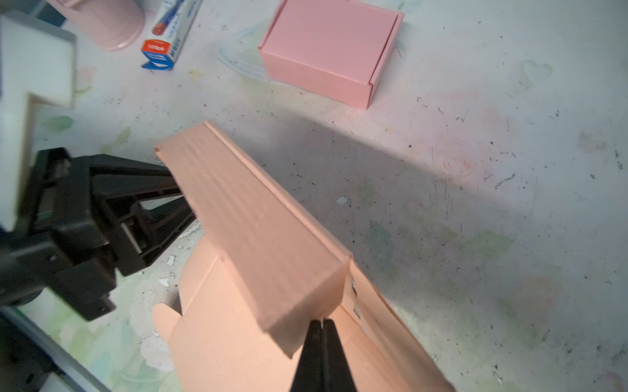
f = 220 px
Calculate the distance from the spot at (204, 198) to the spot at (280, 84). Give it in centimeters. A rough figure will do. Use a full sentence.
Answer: The spot at (204, 198) and the spot at (280, 84) sit about 26 cm from each other.
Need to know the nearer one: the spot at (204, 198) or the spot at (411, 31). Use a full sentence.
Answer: The spot at (204, 198) and the spot at (411, 31) differ in depth, and the closer of them is the spot at (204, 198).
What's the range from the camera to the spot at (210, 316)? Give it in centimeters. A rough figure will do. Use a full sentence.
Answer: From where the picture was taken, the spot at (210, 316) is about 22 cm away.
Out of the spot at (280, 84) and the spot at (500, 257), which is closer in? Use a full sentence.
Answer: The spot at (280, 84) and the spot at (500, 257) differ in depth, and the closer of them is the spot at (500, 257).
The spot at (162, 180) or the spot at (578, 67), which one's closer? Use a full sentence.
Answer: The spot at (578, 67) and the spot at (162, 180) differ in depth, and the closer of them is the spot at (162, 180).
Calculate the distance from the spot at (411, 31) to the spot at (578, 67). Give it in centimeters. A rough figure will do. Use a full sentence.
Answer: The distance separating the spot at (411, 31) and the spot at (578, 67) is roughly 21 cm.
